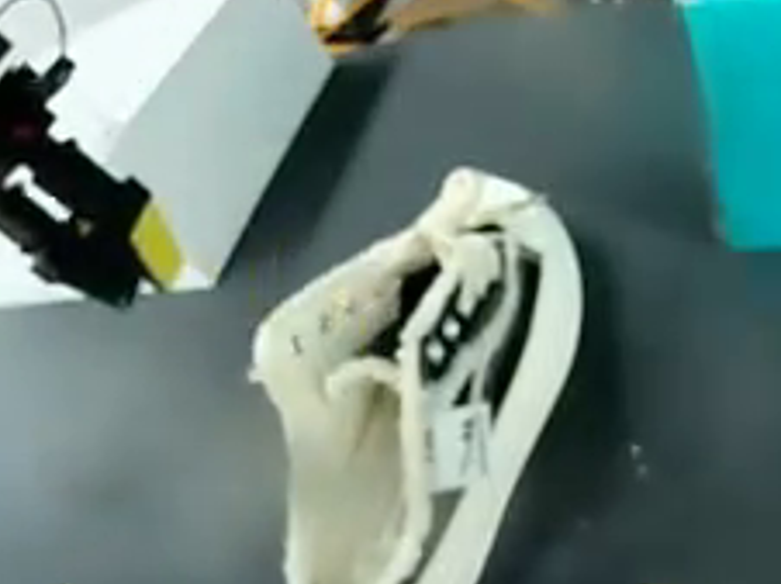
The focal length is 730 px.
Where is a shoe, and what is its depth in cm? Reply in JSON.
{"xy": [416, 364], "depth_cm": 28.7}
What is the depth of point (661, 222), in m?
0.391
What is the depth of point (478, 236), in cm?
35.2
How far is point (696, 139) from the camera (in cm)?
41.4
